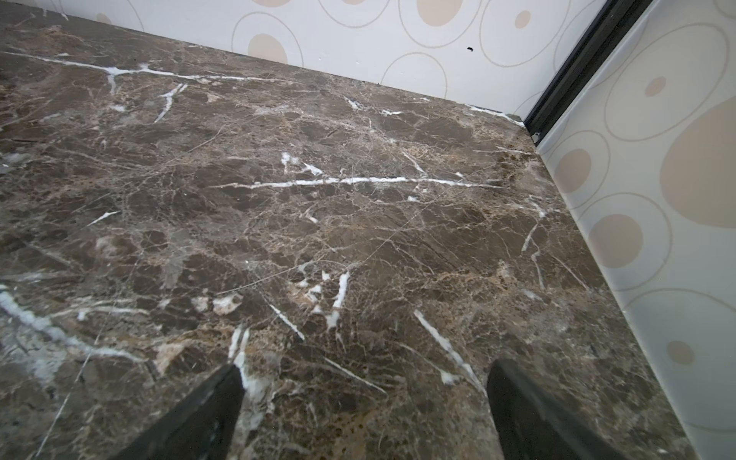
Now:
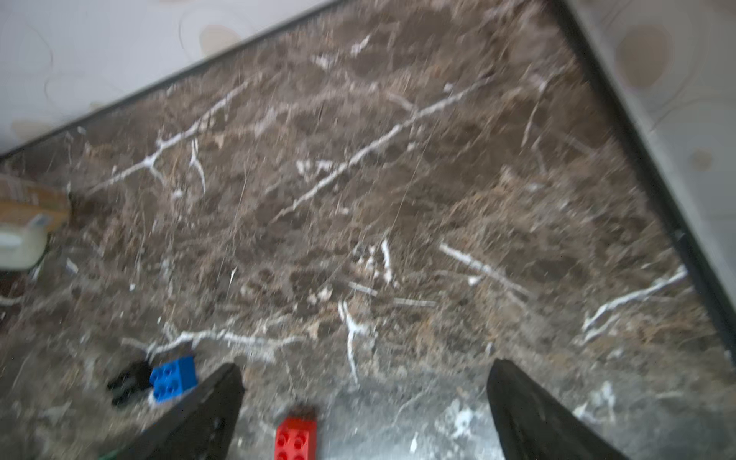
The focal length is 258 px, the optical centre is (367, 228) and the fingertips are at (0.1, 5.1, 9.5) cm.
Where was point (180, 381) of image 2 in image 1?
out of view
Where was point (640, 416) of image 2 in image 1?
out of view
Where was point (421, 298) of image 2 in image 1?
[365, 375]
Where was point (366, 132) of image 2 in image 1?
[370, 167]
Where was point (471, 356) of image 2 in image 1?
out of view
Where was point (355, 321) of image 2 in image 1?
[248, 367]
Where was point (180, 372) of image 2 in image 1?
out of view
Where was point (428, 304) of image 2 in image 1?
[375, 388]
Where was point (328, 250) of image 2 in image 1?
[266, 251]
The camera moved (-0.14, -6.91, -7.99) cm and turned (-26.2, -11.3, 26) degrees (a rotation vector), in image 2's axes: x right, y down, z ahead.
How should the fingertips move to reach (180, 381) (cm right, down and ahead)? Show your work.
In image 1: out of view, so can't triangulate
Depth by eye ≈ 25.9 cm
Right of the camera ≈ -18.9 cm
Down from the camera ≈ 14.3 cm
From the fingertips = (right, down, depth) - fingertips = (-18.9, 14.3, 25.9) - (0.1, 5.1, 9.5) = (-19.0, 9.2, 16.4) cm
Is that point where the fingertips would close? no
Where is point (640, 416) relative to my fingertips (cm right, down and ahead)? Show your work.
In image 1: out of view, so can't triangulate
Depth by eye ≈ 20.2 cm
Right of the camera ≈ 21.5 cm
Down from the camera ≈ 13.8 cm
From the fingertips = (right, down, depth) - fingertips = (21.5, 13.8, 20.2) - (0.1, 5.1, 9.5) = (21.4, 8.7, 10.7) cm
Is that point where the fingertips would close? no
